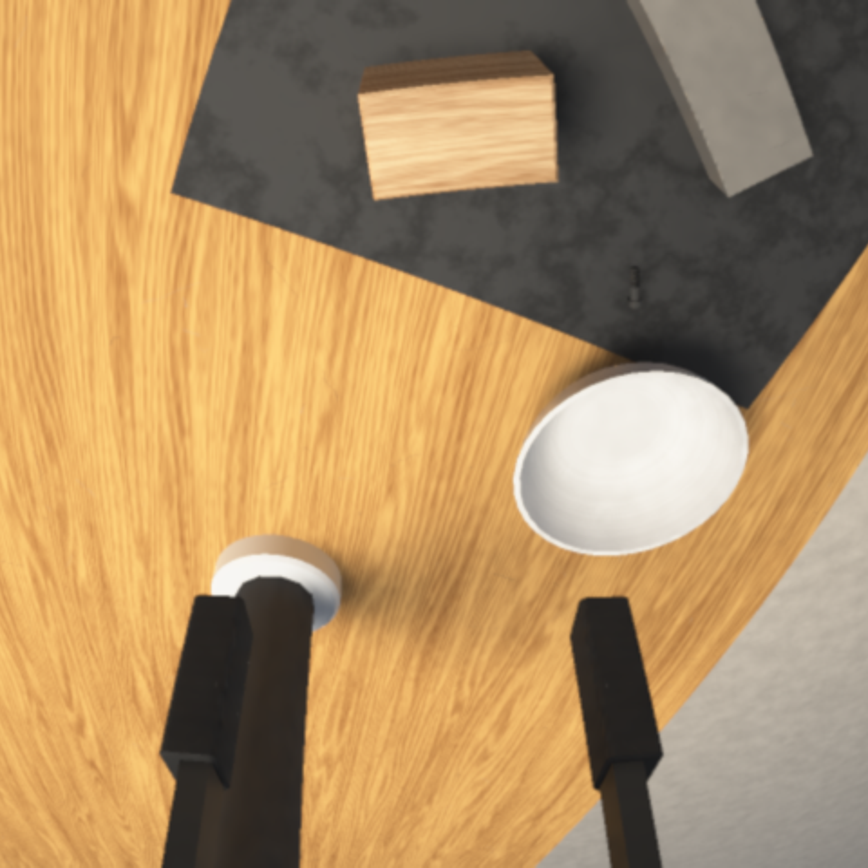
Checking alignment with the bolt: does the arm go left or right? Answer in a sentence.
Compared with the jaws, the bolt is off to the right.

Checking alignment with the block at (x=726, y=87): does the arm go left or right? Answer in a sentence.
Compared with the jaws, the block at (x=726, y=87) is off to the right.

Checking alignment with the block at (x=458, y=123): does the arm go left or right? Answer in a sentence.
Compared with the jaws, the block at (x=458, y=123) is off to the right.

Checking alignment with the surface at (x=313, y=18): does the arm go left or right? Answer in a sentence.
Compared with the jaws, the surface at (x=313, y=18) is off to the left.

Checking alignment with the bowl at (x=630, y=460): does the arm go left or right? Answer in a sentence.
Compared with the jaws, the bowl is off to the right.

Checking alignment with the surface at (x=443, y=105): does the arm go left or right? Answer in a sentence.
Compared with the jaws, the surface at (x=443, y=105) is off to the right.

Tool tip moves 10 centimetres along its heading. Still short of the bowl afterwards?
Yes

